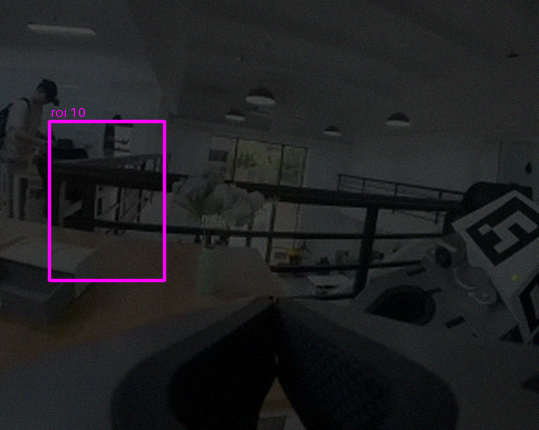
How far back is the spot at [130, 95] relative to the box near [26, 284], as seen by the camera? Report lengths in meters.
4.34 m.
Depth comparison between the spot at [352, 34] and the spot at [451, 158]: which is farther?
The spot at [451, 158].
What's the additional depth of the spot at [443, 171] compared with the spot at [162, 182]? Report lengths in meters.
4.36 m.
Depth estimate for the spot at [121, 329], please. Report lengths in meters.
0.54 m.
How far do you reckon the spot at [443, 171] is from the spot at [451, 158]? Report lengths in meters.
0.34 m.
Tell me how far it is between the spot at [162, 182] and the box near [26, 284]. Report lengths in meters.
0.65 m.
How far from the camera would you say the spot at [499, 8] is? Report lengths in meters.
2.55 m.
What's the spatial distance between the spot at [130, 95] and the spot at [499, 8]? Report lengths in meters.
6.54 m.
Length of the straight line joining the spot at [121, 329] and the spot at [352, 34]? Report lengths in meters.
5.19 m.
